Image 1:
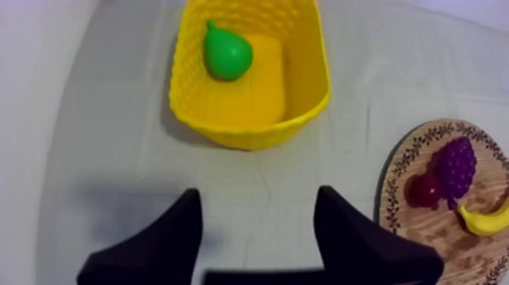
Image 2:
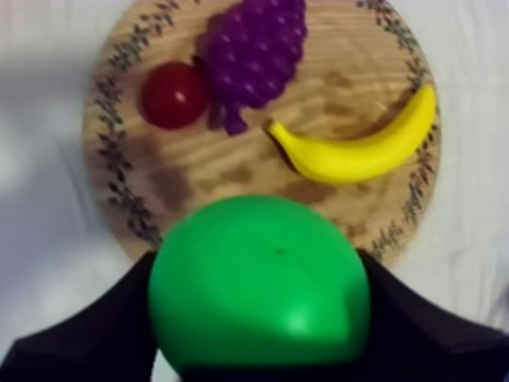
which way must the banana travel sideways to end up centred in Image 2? left
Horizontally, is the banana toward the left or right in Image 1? right
